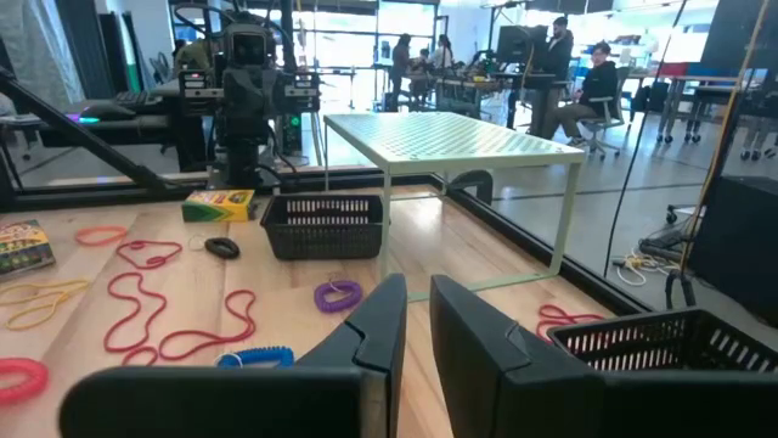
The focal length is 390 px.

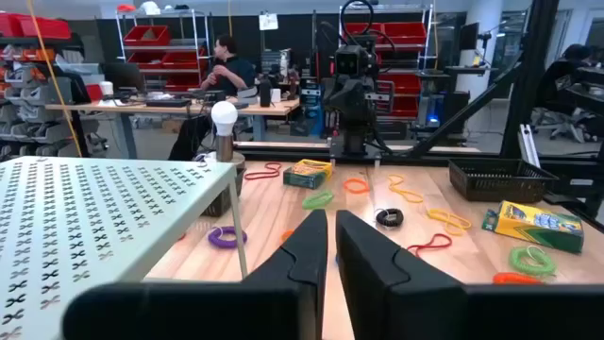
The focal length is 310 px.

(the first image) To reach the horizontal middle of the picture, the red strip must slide right.
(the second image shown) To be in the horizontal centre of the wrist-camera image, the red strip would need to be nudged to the left.
